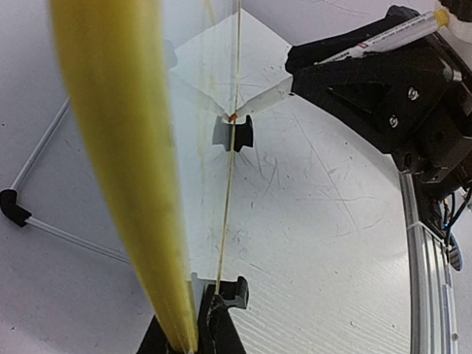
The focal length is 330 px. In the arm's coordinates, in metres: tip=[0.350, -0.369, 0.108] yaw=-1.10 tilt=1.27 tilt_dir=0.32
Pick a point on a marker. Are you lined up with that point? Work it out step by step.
Marker: at (430, 21)
Going straight down, the gripper lands at: (110, 346)
Offset right in the image ≈ 0.080 m
Offset up in the image ≈ 0.103 m
Image right, in the arm's axes = (cos(yaw), sin(yaw)) = (cos(-1.10), sin(-1.10)) = (0.454, -0.891)
Image up, in the arm's axes = (-sin(yaw), cos(yaw)) = (0.891, 0.454)
Move = offset right · image right + offset up · image up = 0.080 · (0.454, -0.891) + 0.103 · (0.891, 0.454) = (0.128, -0.025) m
Target = tip + move = (0.350, -0.369) + (0.128, -0.025) = (0.478, -0.394) m
Distance to move = √(0.128² + (-0.025)²) = 0.130 m
Lined up (within 0.02 m)? 0.130 ≥ 0.02, so no
